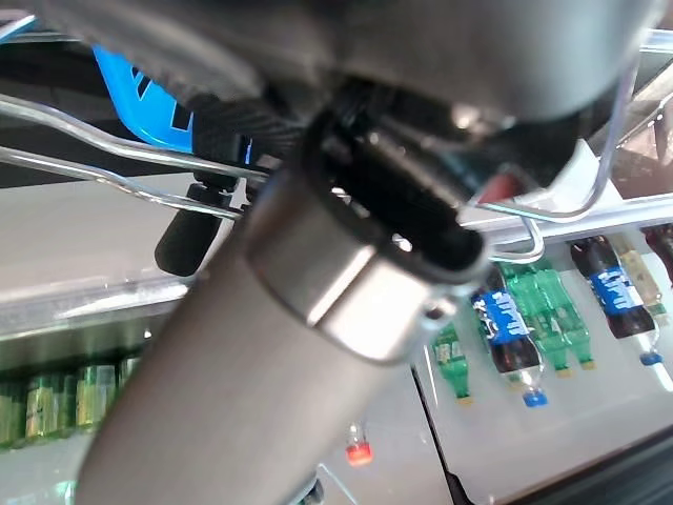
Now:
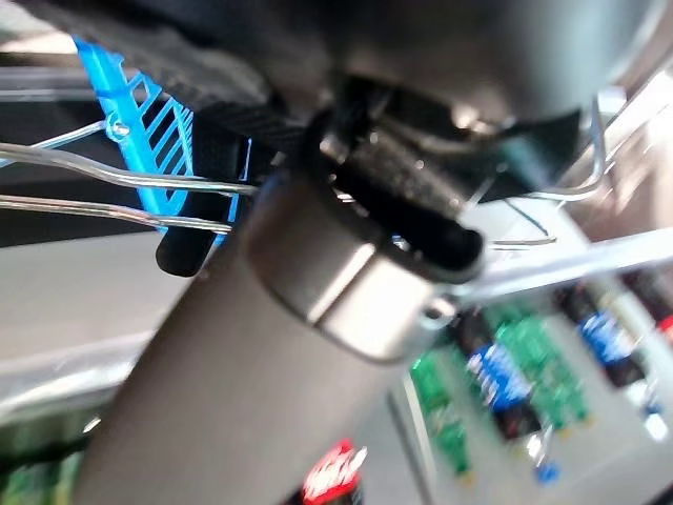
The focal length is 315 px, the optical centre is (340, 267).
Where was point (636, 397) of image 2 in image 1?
[643, 348]
